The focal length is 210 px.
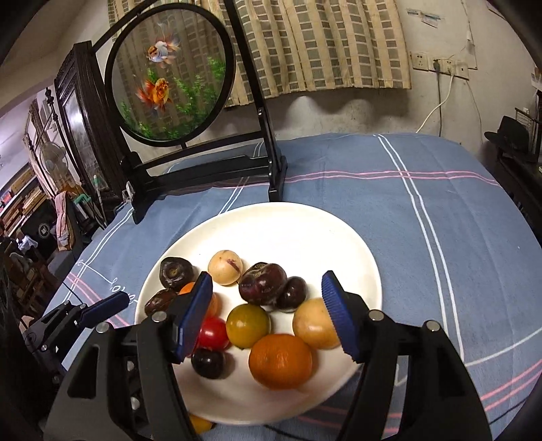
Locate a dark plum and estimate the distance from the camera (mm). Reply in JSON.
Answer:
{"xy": [207, 363], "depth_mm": 137}

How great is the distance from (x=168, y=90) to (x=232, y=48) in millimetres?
142

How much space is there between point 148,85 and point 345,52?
0.73 meters

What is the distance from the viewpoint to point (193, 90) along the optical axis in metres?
0.29

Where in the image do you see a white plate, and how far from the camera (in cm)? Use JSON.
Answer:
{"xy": [288, 224], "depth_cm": 25.7}

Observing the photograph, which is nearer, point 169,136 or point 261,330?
point 261,330

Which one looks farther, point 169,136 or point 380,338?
point 169,136

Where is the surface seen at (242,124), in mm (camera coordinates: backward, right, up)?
(-975, -134, 494)

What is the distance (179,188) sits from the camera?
47.7 centimetres

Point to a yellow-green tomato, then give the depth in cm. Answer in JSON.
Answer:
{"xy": [248, 325], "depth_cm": 14.8}

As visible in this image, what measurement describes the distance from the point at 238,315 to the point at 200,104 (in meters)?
0.34

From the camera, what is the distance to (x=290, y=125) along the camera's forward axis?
0.92m

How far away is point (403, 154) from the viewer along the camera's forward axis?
0.32m

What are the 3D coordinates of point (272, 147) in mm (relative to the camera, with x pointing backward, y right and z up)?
(-335, 7, 125)

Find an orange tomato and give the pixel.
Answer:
[200, 422]

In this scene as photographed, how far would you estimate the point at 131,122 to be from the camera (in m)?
0.34

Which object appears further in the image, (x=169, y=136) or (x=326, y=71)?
(x=326, y=71)

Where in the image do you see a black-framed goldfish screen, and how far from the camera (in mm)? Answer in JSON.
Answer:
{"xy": [169, 78], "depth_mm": 279}

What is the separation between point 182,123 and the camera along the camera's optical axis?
0.34 m

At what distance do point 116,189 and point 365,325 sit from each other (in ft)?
5.53

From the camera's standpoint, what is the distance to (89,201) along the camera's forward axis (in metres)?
1.32

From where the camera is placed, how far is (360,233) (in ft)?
0.76
